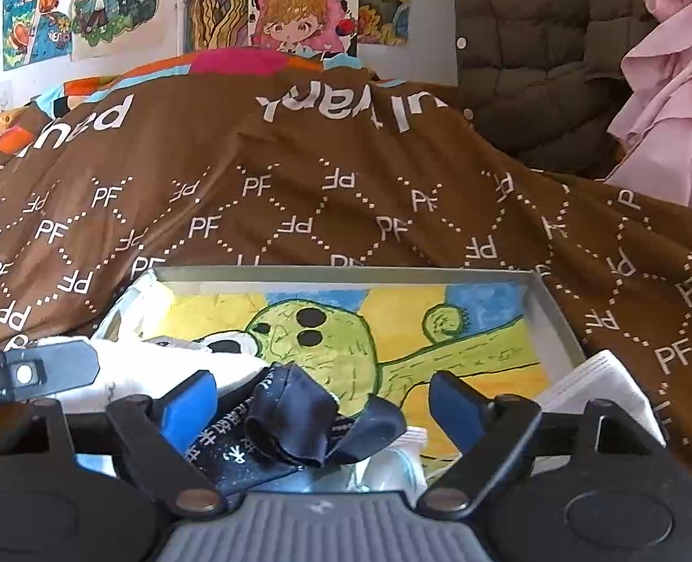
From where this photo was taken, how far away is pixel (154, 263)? 0.383 metres
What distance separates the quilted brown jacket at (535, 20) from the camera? 0.524 metres
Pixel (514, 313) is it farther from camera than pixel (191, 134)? no
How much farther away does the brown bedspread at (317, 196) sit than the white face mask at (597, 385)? 0.250 metres
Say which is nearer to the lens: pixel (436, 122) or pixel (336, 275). pixel (336, 275)
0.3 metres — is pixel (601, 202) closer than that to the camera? no
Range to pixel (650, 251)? 0.293 metres
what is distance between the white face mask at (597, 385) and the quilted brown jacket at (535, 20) 0.598 metres
